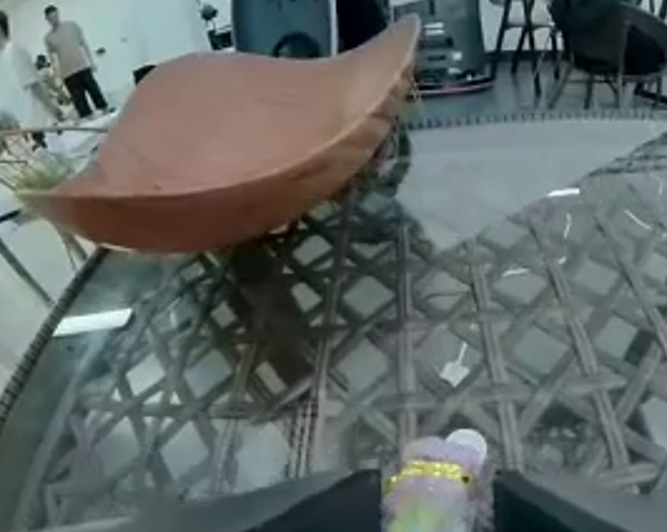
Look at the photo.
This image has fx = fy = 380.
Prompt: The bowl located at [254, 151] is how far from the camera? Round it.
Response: It's about 31 cm away.

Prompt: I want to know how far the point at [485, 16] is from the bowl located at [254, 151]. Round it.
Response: Estimated: 273 cm.

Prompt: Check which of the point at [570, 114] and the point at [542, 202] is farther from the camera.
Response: Looks like the point at [570, 114].

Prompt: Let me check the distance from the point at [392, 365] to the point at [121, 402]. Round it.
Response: Straight line: 16 cm.

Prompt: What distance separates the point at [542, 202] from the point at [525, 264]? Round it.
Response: 6 cm

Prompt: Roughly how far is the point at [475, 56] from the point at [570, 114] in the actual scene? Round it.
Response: About 223 cm.

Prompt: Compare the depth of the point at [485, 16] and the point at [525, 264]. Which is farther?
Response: The point at [485, 16] is further away.

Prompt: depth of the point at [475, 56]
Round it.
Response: Roughly 208 cm from the viewpoint.

